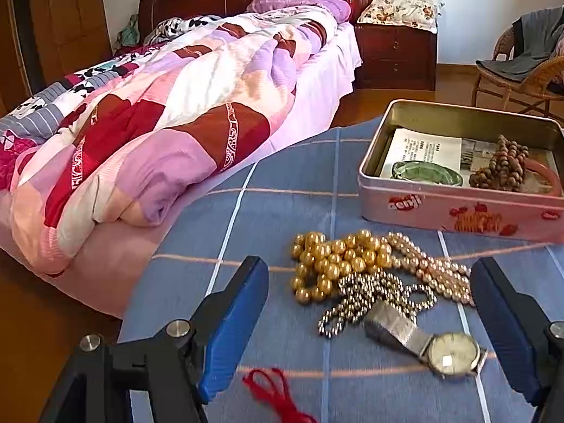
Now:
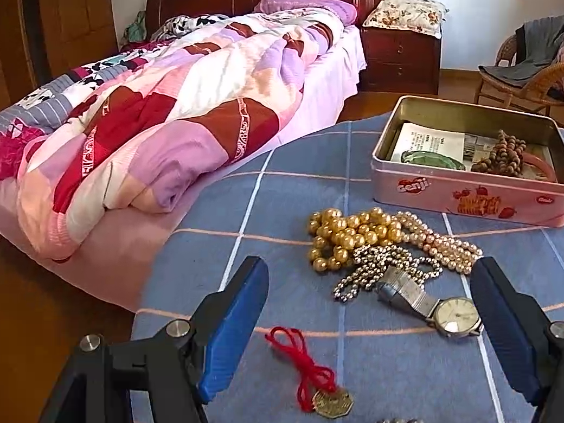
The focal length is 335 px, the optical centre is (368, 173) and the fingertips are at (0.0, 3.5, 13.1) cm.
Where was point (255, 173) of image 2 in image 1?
[236, 190]
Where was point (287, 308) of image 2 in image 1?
[269, 342]
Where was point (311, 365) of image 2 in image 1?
[292, 410]
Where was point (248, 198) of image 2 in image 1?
[228, 219]
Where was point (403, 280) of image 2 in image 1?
[392, 315]
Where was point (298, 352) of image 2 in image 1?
[279, 395]
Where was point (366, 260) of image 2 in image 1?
[352, 291]
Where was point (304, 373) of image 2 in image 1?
[285, 419]
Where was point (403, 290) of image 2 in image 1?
[393, 327]
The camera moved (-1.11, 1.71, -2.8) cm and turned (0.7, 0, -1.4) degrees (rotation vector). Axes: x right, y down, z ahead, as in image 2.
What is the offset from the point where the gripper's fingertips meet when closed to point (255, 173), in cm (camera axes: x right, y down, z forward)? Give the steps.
In image 1: (236, 190)
Lens distortion: too large to triangulate
Depth ~ 34.2 cm
Right of the camera ~ -12.0 cm
Down from the camera ~ 0.0 cm
Offset = (right, down, depth) - fingertips = (-12.0, 0.0, 34.2) - (0.0, 3.5, 13.1) = (-12.0, -3.5, 21.1) cm
Would closing now pinch that exact spot? no
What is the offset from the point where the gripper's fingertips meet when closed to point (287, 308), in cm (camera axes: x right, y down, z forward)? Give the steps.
In image 1: (269, 342)
Lens distortion: too large to triangulate
Depth ~ 21.8 cm
Right of the camera ~ -5.7 cm
Down from the camera ~ 9.5 cm
Offset = (right, down, depth) - fingertips = (-5.7, 9.5, 21.8) - (0.0, 3.5, 13.1) = (-5.7, 6.0, 8.7) cm
Would closing now pinch that exact spot? no
